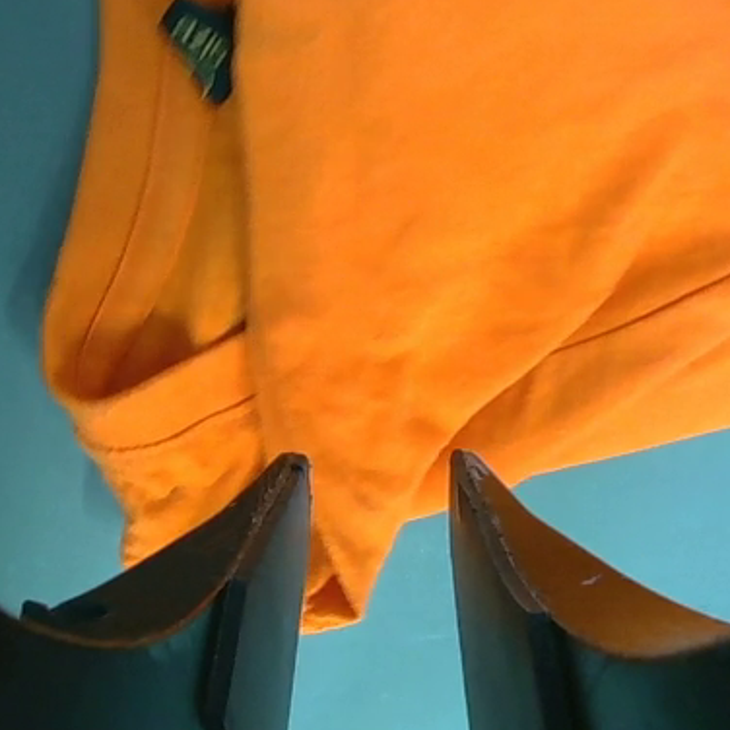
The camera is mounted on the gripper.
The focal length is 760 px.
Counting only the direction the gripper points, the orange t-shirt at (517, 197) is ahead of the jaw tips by 6.4 cm.
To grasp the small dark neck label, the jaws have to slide left.
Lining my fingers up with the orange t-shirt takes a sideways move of 3.2 cm right.
